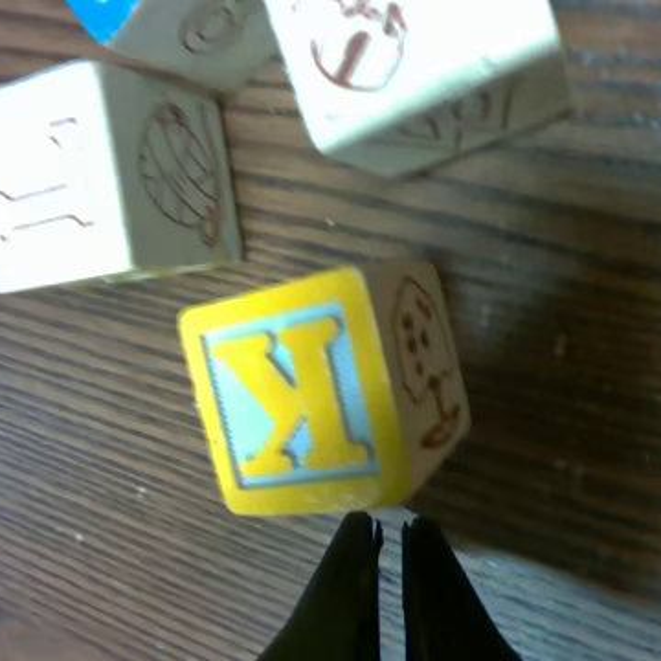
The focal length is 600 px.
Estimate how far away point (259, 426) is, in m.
0.08
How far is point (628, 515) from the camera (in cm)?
9.5
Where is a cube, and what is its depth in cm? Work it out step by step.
Position in the image: (324, 366)
Edge pixels: (302, 279), (359, 507)
Size in the image = sqrt((359 - 302)^2 + (507 - 279)^2) = 235 px
Actual size ≈ 2.9 cm
Depth = focal length * actual size / size in the image = 600 * 2.9 / 235 = 7.4 cm
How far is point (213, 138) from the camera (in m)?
0.11
